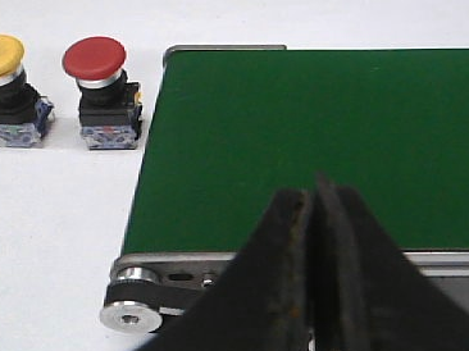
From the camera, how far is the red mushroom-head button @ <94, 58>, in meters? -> 0.394
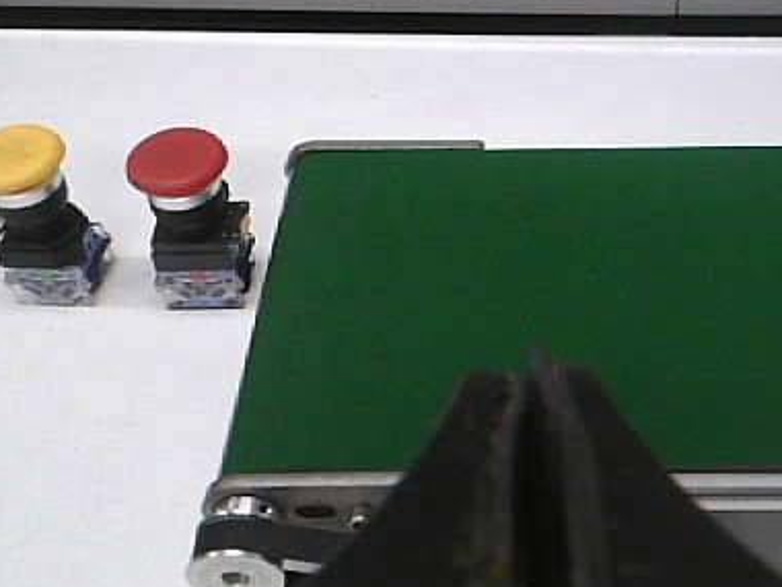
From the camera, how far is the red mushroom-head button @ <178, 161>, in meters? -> 0.396
